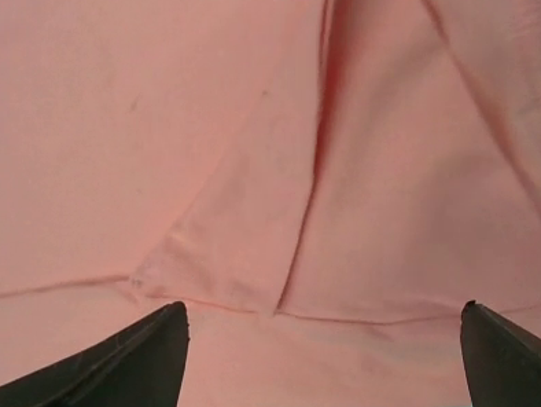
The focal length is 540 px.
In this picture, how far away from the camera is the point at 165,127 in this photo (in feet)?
0.943

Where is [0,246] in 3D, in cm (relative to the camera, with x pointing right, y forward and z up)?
(-17.3, 36.6, -2.9)

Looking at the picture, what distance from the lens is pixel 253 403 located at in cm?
29.9

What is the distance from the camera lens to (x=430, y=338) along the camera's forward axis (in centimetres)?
24.3

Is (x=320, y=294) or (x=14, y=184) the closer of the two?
(x=320, y=294)

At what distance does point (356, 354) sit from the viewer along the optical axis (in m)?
0.263

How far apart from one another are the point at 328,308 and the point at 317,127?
3.48 inches

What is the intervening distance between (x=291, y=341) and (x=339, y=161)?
9.9 cm

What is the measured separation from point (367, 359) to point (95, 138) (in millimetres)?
188

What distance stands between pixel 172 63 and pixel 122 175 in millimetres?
68

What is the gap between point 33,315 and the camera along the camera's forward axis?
36.7 centimetres

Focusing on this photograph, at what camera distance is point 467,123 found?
218 millimetres

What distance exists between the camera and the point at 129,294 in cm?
32.3

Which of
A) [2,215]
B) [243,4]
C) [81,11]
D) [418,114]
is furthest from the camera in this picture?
[2,215]

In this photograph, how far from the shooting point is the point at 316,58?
243mm

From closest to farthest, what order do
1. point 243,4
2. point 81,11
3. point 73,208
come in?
point 243,4
point 81,11
point 73,208

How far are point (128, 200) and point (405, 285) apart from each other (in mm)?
159

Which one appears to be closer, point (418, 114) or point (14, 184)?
point (418, 114)

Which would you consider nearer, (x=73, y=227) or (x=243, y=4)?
(x=243, y=4)

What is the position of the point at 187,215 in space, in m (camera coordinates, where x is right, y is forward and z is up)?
(-0.043, 0.293, -0.007)

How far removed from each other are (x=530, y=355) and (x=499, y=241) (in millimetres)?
134

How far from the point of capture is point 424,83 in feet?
0.733

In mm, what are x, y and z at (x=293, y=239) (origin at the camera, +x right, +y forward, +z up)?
(11, 266, -18)
